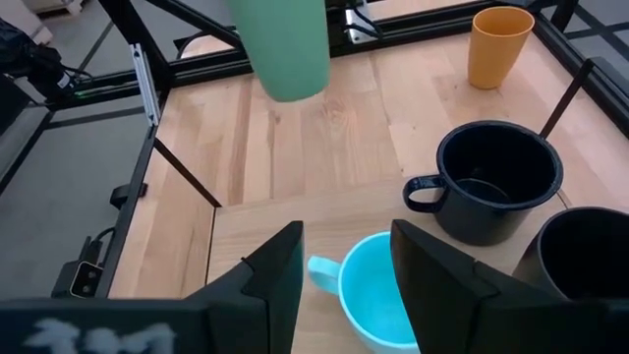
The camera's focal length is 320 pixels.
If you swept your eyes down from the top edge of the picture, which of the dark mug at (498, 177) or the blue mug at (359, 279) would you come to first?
The dark mug.

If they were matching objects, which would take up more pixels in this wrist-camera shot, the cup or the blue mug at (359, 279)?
The blue mug.

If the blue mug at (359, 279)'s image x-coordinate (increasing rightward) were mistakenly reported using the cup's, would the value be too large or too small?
Too large.

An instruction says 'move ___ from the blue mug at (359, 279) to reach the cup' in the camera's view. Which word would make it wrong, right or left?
Left.

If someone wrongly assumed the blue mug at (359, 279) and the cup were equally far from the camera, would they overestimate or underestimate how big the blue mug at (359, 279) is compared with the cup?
Overestimate.

